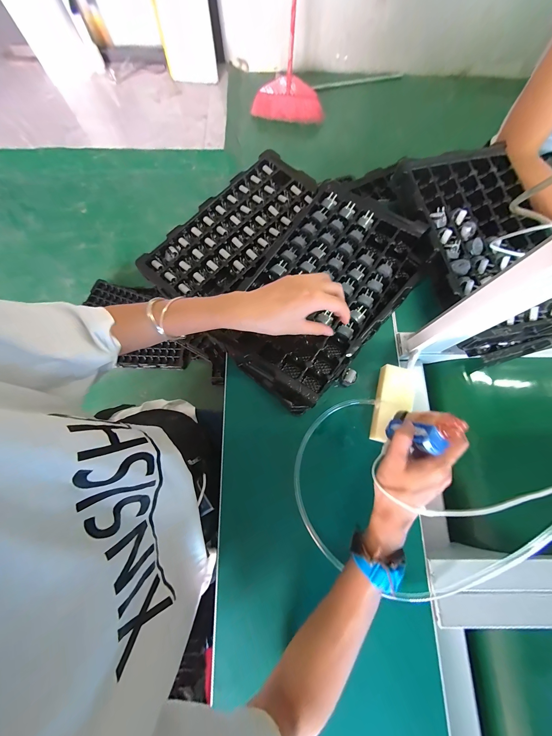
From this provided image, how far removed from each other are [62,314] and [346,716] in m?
0.810

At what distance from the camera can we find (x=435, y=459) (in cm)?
28.0

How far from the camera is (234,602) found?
1.160ft

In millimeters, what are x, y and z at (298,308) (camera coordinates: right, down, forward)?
(26, -69, 296)

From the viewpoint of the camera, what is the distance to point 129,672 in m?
0.209

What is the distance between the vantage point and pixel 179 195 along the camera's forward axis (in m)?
1.526

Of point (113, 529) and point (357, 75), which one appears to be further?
point (357, 75)

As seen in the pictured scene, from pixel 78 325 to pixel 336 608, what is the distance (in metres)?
0.445

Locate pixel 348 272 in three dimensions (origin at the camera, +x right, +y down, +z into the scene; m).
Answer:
(0.120, -0.158, 0.418)

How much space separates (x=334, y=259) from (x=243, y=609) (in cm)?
54.1

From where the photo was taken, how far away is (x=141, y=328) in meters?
0.332

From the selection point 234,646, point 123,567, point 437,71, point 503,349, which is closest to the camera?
point 123,567

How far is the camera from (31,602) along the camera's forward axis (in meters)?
0.170

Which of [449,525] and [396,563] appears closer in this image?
[396,563]

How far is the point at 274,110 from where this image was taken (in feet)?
5.479

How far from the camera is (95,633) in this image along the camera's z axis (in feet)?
0.627

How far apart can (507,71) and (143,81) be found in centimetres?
250.3

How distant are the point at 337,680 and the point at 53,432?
0.364m

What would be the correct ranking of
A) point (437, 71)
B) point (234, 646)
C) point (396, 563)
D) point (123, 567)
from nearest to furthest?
point (123, 567), point (396, 563), point (234, 646), point (437, 71)

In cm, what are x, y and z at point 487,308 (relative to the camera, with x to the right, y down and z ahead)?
(23.3, -6.6, 27.8)

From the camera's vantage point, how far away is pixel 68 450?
218 mm

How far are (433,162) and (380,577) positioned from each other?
0.652 m

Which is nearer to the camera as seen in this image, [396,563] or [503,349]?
[396,563]
